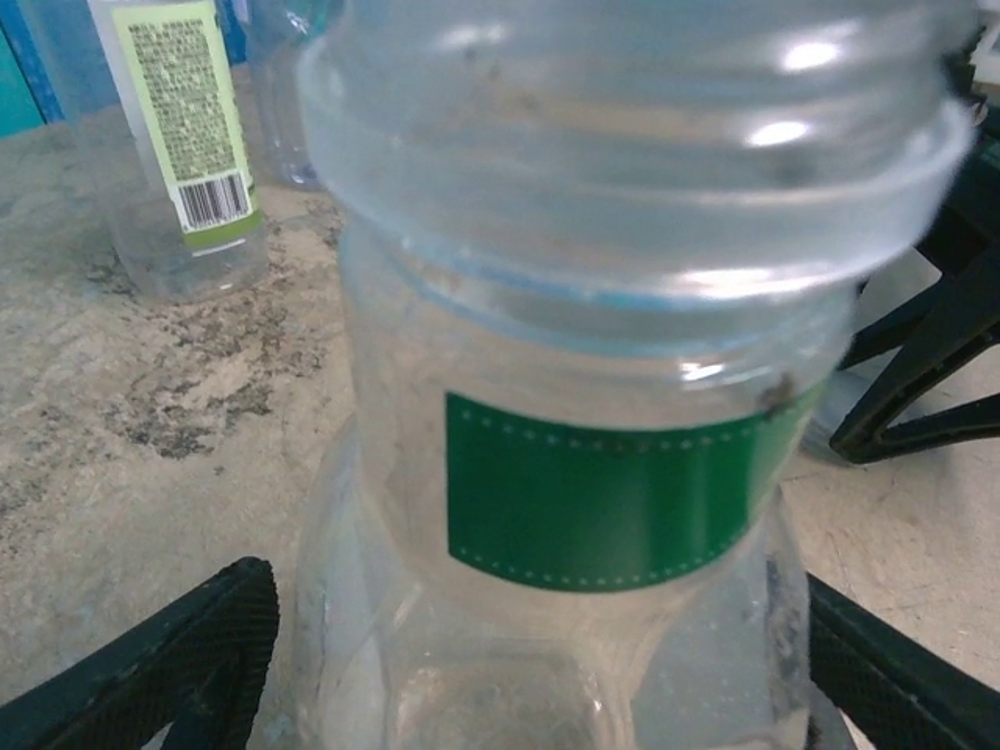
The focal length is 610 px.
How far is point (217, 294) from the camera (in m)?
0.278
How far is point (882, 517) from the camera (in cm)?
19.7
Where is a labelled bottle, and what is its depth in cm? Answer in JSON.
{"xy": [141, 77], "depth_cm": 21.0}
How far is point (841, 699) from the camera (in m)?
0.068
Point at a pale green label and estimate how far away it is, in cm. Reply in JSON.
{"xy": [172, 42], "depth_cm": 21.0}
